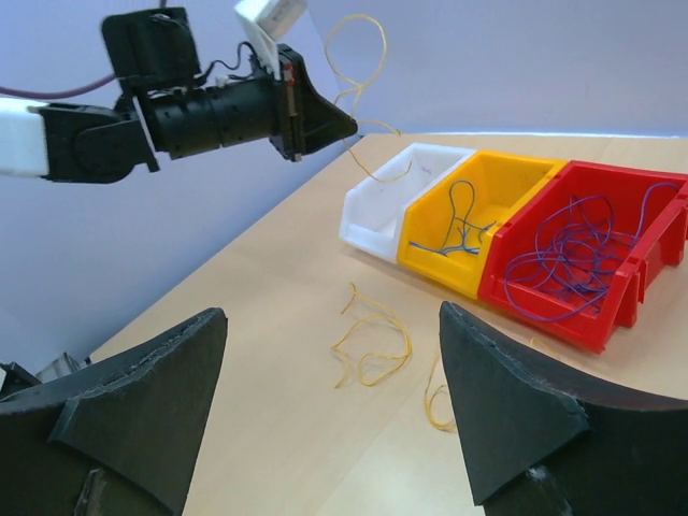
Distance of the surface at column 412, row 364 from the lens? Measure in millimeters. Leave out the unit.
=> 422
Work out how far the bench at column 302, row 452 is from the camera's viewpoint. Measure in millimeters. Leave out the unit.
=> 392
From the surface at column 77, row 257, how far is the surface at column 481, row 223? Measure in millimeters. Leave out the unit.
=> 625
